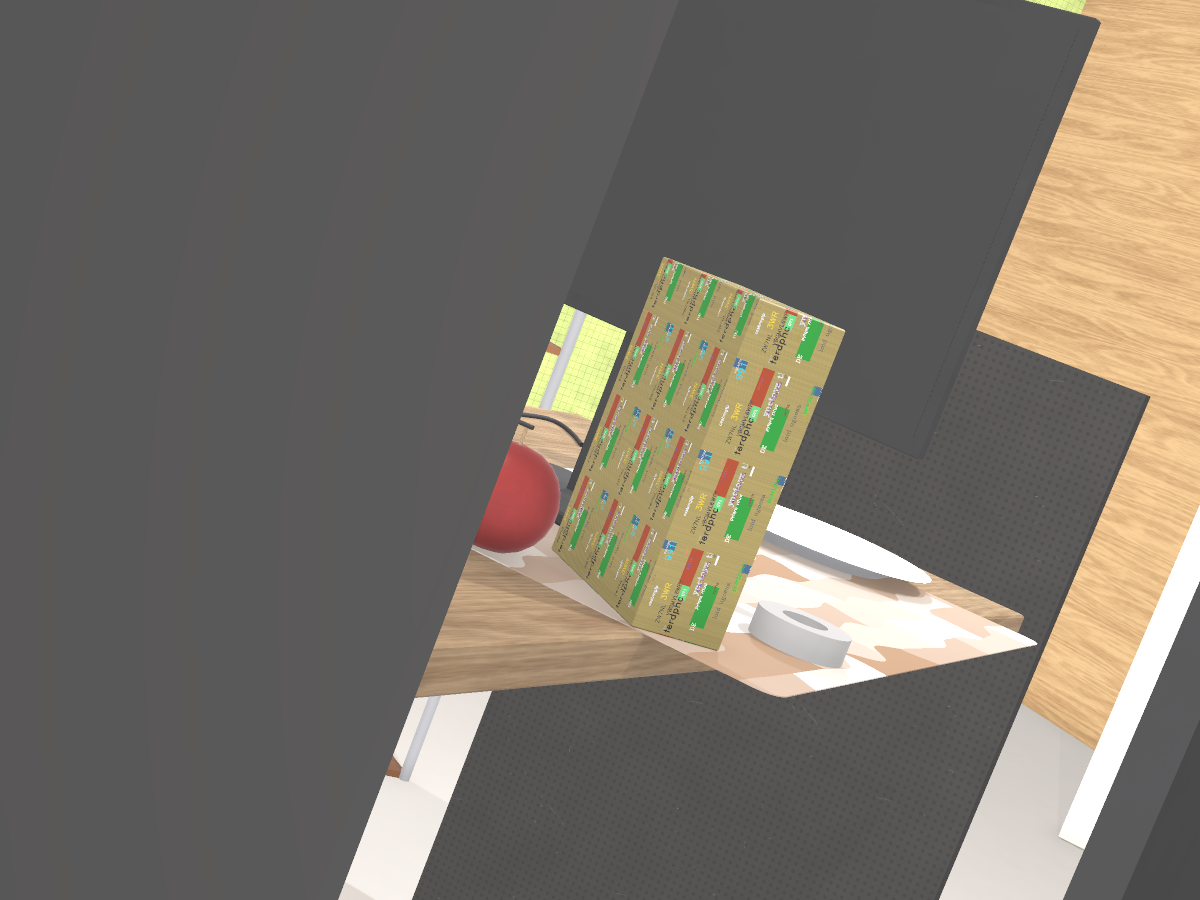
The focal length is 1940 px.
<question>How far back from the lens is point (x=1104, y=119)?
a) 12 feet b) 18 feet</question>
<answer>b) 18 feet</answer>
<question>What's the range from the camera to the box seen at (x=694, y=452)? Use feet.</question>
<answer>4 feet</answer>
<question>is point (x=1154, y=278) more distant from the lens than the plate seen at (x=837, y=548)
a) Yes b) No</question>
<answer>a) Yes</answer>
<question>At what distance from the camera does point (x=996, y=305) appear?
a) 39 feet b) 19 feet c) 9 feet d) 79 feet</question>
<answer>b) 19 feet</answer>
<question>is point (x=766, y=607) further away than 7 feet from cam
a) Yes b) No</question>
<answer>b) No</answer>
